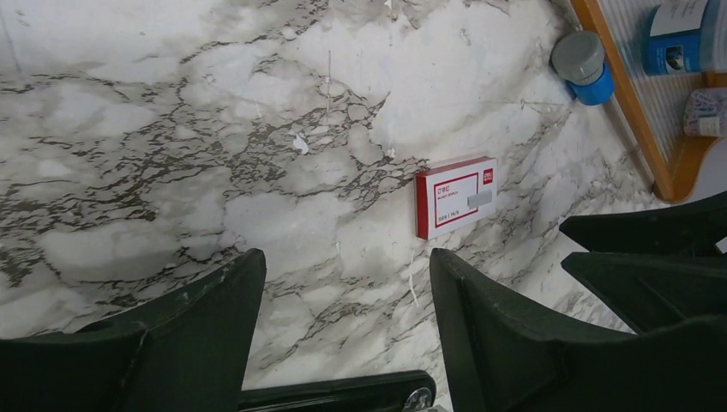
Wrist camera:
Question: Work out how far the point at (x=295, y=351) is from the camera's viewpoint.
Answer: Approximately 19.0 cm.

Question: Which is further into the scene, the point at (x=472, y=97) or the point at (x=486, y=244)?
Answer: The point at (x=486, y=244).

Question: quick check: the point at (x=193, y=115) or the point at (x=505, y=385) closer to cam?
Answer: The point at (x=505, y=385).

Question: Which is nearer to the camera, would you say: the point at (x=271, y=215) or the point at (x=699, y=282)?
Answer: The point at (x=271, y=215).

Question: Give an estimate of the distance between the point at (x=295, y=351) and the point at (x=486, y=244).
Answer: Approximately 16.2 cm.

Question: What's the straight distance from the point at (x=505, y=385) over to the point at (x=472, y=97)?
Answer: Approximately 20.1 cm.

